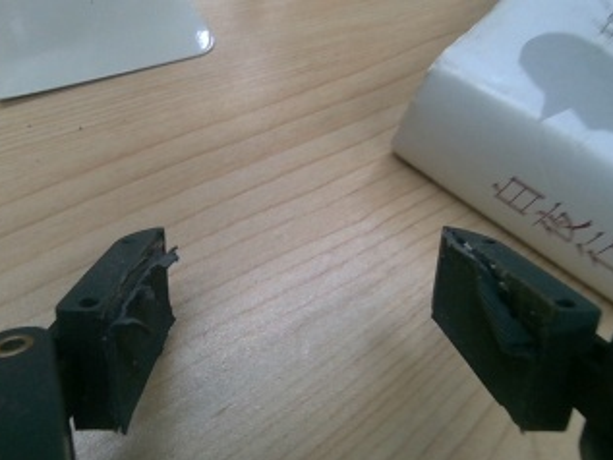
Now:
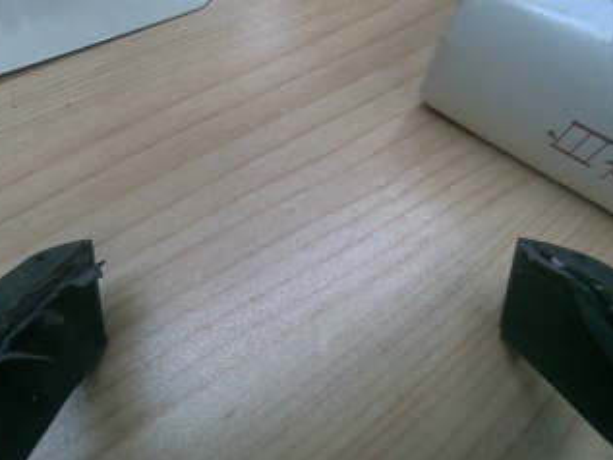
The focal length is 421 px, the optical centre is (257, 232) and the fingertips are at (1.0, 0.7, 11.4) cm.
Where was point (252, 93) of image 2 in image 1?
[247, 132]
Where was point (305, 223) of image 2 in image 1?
[291, 248]
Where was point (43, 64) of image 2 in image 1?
[58, 91]
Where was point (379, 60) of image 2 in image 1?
[358, 113]
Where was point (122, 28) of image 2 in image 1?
[132, 65]
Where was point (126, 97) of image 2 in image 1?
[134, 127]
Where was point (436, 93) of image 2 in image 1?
[404, 146]
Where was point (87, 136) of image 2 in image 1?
[98, 158]
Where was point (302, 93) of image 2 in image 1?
[291, 136]
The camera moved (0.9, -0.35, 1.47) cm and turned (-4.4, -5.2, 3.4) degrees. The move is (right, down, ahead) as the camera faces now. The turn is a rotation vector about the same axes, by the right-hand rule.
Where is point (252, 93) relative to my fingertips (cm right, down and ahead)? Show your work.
In image 1: (247, 132)
Lens distortion: small
Corrected for the turn = (247, 132) rotated by (4.4, 5.2, -3.4) degrees = (278, 97)
Shift in x = 278 - 252 = 26 px
Pixels from centre = 278 - 257 = 21 px
Depth = (focal length · move right - pixels from centre · move ahead) / shift = (421 · 0.9 - 21 · 1.47) / 26 = (378.9 - 30.87) / 26 = 348.03 / 26 = 13.4 cm
Right of the camera = (x - centre x) · depth / focal length = (252 - 257) · 13.4 / 421 = -0.2 cm
Down from the camera = (y - centre y) · depth / focal length = (93 - 232) · 13.4 / 421 = -4.4 cm
From the fingertips = (right, down, depth) - fingertips = (-0.2, -4.4, 13.4) - (1.0, 0.7, 11.4) = (-1.2, -5.1, 2.0) cm
If I closed now, would that point be between the fingertips? no
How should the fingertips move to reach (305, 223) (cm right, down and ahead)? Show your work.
In image 1: (291, 248)
Lens distortion: small
Corrected for the turn = (291, 248) rotated by (4.4, 5.2, -3.4) degrees = (330, 212)
Shift in x = 330 - 305 = 25 px
Pixels from centre = 330 - 257 = 73 px
Depth = (focal length · move right - pixels from centre · move ahead) / shift = (421 · 0.9 - 73 · 1.47) / 25 = (378.9 - 107.31) / 25 = 271.59 / 25 = 10.9 cm
Right of the camera = (x - centre x) · depth / focal length = (305 - 257) · 10.9 / 421 = 1.2 cm
Down from the camera = (y - centre y) · depth / focal length = (223 - 232) · 10.9 / 421 = -0.2 cm
From the fingertips = (right, down, depth) - fingertips = (1.2, -0.2, 10.9) - (1.0, 0.7, 11.4) = (0.2, -0.9, -0.5) cm
If I closed now, would that point be between the fingertips? maybe
